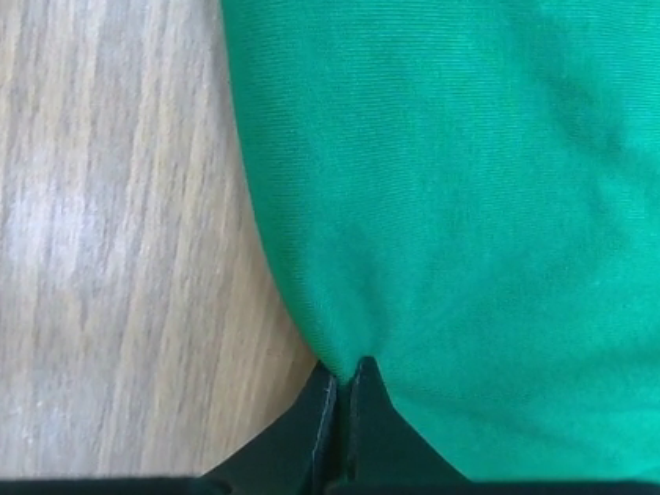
sensor-to-surface at (459, 184) distance: 141 mm
the surface at (618, 8)–the surface at (481, 299) distance: 72 mm
est. distance the surface at (217, 326) to the surface at (572, 227): 88 mm
dist the surface at (335, 283) to the surface at (18, 293): 71 mm
the surface at (335, 283) distance from viewpoint: 140 mm
